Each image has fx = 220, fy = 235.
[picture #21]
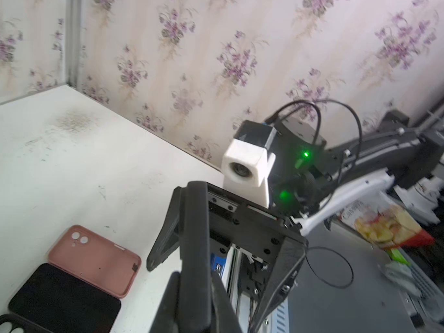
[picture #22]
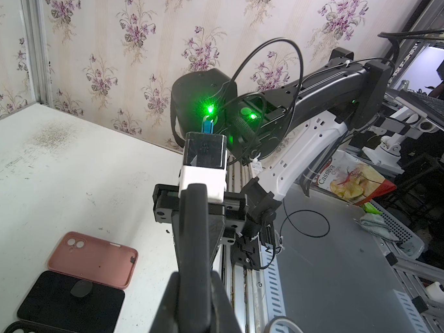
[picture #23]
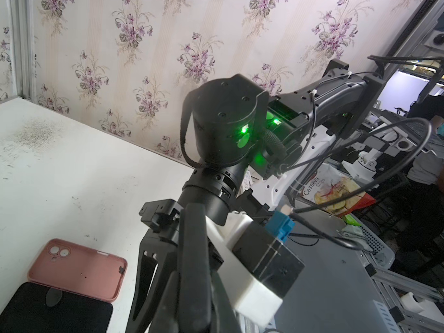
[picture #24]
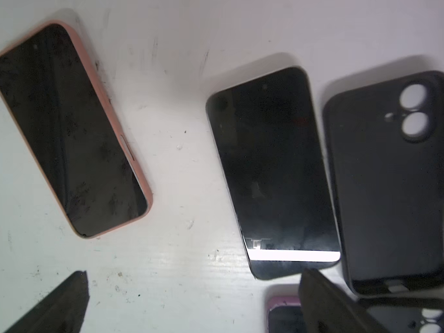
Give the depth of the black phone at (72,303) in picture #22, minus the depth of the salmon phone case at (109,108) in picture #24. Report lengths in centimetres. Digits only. 19.0
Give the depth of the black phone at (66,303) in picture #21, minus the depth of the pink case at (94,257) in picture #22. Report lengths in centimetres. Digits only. -8.8
